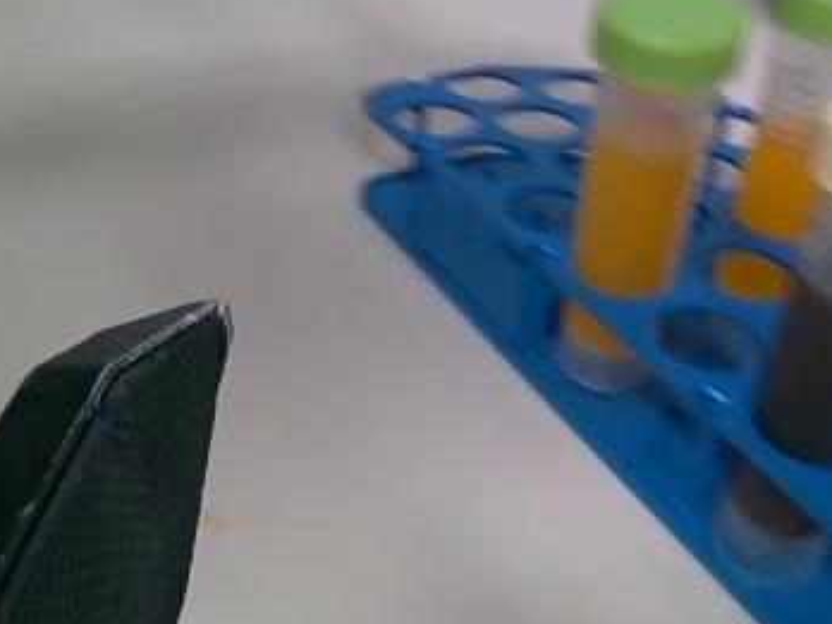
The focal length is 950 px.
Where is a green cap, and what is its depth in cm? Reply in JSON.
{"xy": [670, 34], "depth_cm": 20.8}
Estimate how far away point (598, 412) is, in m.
0.274
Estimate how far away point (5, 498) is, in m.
0.062
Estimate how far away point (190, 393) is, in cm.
8.8
